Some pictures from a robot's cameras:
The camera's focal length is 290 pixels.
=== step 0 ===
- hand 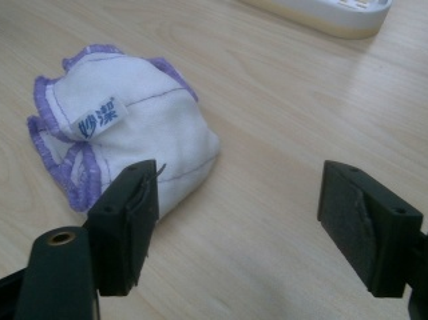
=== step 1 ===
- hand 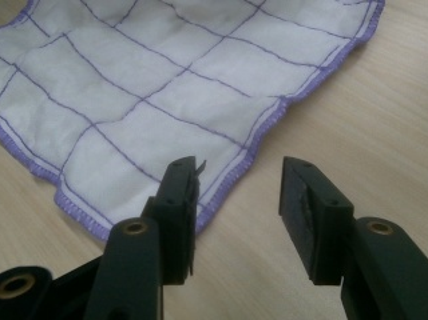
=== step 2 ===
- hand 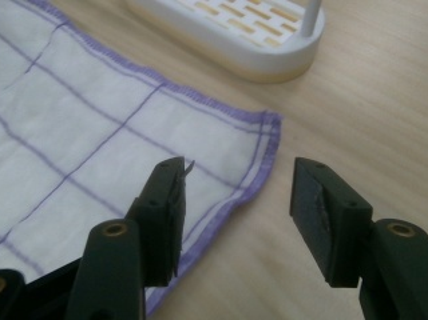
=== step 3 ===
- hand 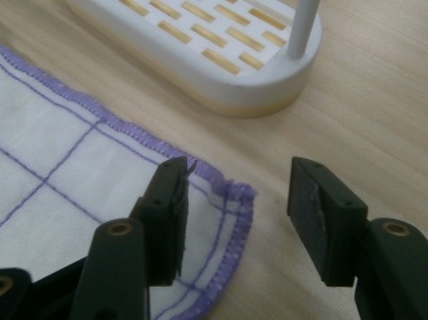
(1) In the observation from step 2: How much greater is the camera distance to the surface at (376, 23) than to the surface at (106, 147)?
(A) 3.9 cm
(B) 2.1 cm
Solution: (A)
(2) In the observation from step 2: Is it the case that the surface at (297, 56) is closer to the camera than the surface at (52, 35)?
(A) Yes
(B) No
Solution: (A)
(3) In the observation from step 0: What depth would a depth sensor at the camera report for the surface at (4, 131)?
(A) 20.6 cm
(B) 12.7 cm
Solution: (A)
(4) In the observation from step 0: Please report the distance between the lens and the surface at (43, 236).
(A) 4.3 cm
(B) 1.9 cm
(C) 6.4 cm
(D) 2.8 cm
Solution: (C)
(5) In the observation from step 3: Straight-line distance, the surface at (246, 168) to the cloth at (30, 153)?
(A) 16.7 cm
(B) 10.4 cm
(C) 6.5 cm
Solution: (B)
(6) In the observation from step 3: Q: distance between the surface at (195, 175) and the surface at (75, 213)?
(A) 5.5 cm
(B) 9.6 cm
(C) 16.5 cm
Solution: (A)
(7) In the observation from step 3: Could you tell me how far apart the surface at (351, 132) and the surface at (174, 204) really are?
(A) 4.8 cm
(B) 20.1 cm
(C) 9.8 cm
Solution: (C)
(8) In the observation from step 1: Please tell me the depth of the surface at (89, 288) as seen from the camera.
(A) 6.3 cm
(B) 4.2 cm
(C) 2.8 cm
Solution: (A)
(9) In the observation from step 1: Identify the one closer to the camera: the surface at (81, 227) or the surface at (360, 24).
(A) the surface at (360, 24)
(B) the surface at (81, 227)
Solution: (B)
